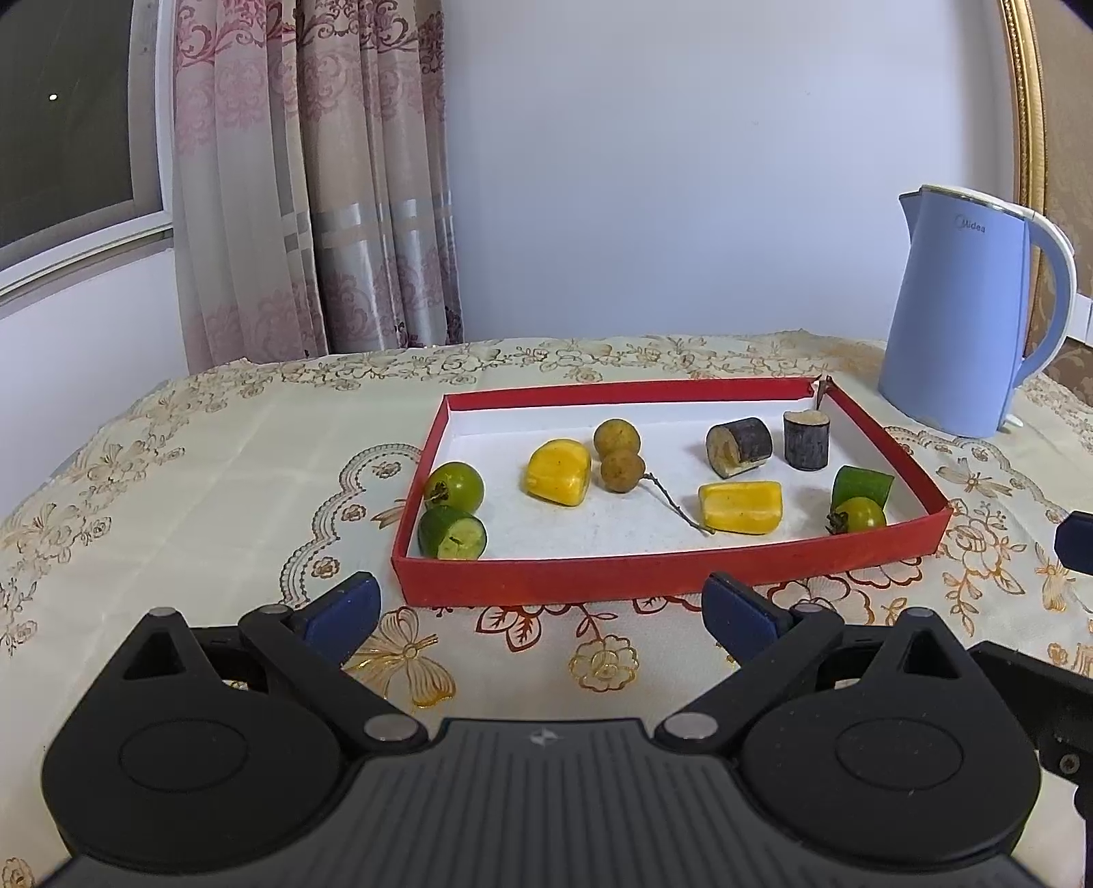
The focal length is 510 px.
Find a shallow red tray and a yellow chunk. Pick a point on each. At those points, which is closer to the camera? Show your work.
Shallow red tray: pixel (656, 571), depth ≈ 23.1 cm
Yellow chunk: pixel (559, 472), depth ≈ 30.6 cm
Comparison: 23.1 < 30.6
Closer: shallow red tray
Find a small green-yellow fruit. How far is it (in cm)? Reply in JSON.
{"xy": [859, 514], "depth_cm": 23.8}
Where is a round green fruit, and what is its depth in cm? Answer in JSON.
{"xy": [456, 486], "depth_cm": 28.7}
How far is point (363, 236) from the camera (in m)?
0.798
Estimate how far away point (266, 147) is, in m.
0.627
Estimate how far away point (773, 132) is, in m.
0.829
